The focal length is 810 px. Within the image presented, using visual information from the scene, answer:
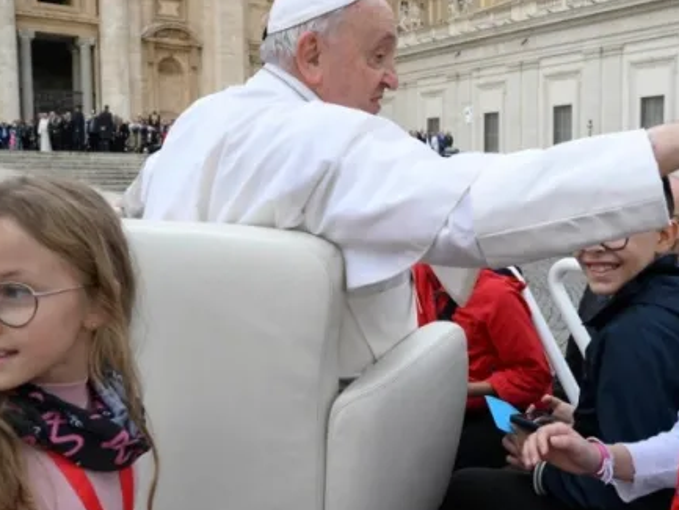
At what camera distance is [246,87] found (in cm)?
193

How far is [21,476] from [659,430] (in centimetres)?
127

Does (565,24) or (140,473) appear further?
(565,24)

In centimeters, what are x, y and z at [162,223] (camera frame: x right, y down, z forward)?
(-34, -6, 159)

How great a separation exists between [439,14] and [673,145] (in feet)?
149

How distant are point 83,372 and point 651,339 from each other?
45.1 inches

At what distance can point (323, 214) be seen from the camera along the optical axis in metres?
1.56

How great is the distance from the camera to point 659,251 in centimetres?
203

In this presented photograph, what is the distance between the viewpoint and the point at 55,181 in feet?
4.18

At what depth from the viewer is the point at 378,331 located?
1.72 m

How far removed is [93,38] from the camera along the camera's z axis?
32277mm

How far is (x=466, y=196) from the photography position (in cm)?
150

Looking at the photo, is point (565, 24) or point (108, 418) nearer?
point (108, 418)

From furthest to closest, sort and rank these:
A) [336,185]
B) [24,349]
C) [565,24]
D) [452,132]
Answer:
1. [452,132]
2. [565,24]
3. [336,185]
4. [24,349]

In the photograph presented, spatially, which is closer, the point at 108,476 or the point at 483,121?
the point at 108,476

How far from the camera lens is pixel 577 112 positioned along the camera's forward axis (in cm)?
2781

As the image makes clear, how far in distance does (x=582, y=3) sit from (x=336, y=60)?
2783 centimetres

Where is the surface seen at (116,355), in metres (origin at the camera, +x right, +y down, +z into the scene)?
(-0.34, 0.15, 1.28)

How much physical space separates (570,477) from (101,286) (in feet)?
3.66

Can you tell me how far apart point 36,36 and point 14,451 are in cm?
3318

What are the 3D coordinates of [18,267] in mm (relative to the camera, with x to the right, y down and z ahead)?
(-441, 18, 1162)

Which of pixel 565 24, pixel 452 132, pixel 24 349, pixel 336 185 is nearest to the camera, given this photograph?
pixel 24 349

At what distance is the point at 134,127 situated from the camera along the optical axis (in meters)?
27.5
